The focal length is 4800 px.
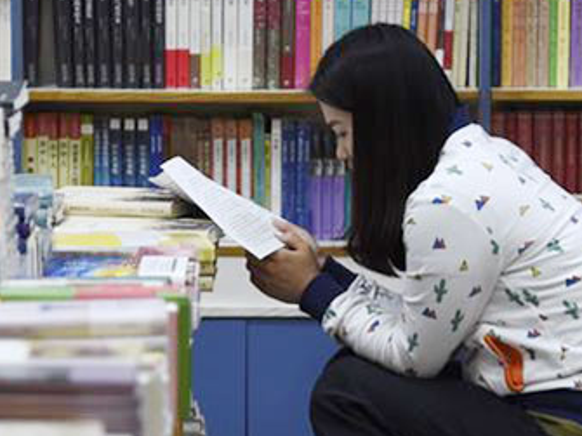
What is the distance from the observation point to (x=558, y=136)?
35.9ft

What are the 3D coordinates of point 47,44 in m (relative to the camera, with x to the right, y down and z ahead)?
(-0.55, -0.39, 10.80)

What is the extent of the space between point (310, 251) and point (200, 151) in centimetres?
242

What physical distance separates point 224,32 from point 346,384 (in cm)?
258

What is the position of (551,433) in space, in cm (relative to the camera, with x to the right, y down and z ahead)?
(45, 37, 820)

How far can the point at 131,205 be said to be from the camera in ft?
28.4

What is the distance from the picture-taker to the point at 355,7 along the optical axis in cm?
1077

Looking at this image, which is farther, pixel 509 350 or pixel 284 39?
pixel 284 39

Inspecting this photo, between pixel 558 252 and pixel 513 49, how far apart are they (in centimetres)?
267

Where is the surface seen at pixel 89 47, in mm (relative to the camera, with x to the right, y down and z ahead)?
(-450, -380, 10752)

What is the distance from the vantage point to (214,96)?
10.7m

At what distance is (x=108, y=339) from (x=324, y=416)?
2.48 metres

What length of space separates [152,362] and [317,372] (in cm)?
466

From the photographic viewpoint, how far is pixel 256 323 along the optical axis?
10.3m

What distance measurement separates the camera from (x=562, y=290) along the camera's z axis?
322 inches

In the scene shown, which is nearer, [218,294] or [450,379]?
[450,379]

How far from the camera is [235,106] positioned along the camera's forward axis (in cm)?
1116

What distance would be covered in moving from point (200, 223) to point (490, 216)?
71 cm

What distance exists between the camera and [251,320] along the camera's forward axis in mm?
10268

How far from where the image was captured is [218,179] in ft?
35.7
